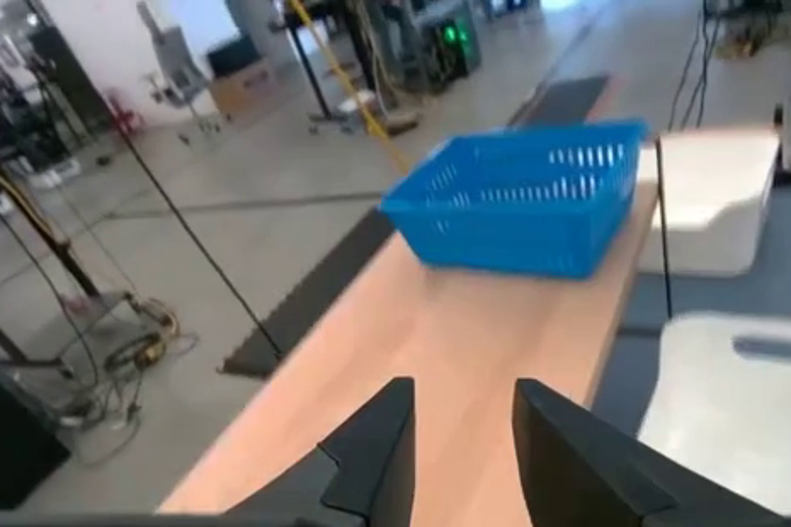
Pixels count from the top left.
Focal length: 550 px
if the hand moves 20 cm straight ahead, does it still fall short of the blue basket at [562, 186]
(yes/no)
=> Yes.
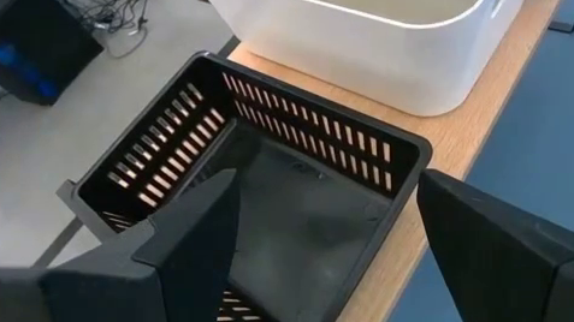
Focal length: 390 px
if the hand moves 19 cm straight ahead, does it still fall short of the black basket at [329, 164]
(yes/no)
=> No.
